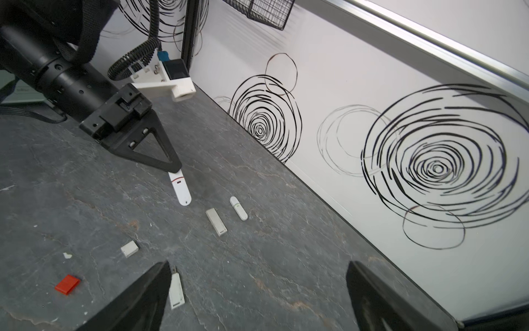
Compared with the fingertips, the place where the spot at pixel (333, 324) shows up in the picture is lower.
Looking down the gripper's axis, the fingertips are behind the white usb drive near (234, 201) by 284 mm.
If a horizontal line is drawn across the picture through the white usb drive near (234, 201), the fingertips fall below it.
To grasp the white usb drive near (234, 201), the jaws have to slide left.
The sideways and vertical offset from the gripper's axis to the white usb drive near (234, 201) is 60 mm to the left and 174 mm down.
